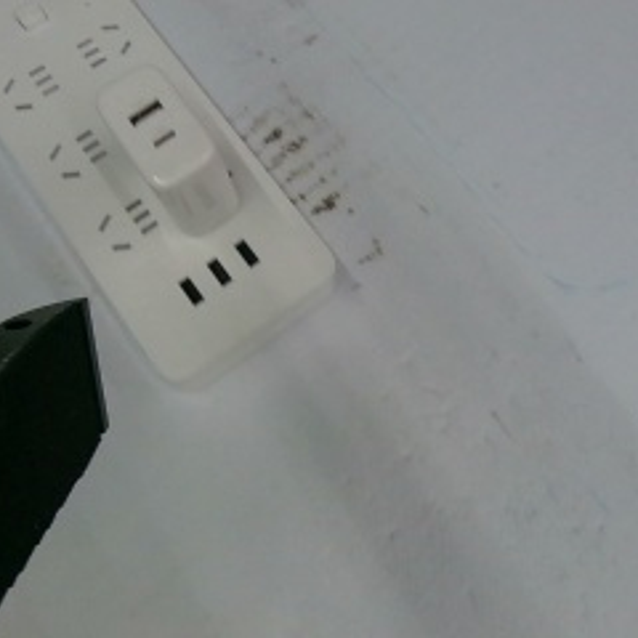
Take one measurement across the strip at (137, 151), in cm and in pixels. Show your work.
True size ≈ 8.7 cm
Edges: (50, 214), (209, 99)
Size in the image = sqrt((209 - 50)^2 + (214 - 99)^2) = 196 px
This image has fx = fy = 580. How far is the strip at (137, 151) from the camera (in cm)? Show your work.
Depth = focal length * true size / size in the image = 580 * 8.7 / 196 = 25.7 cm
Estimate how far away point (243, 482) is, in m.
0.245
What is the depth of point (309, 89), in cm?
29.6
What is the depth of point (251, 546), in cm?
23.8
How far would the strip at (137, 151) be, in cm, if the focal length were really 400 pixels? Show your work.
Depth = focal length * true size / size in the image = 400 * 8.7 / 196 = 17.8 cm
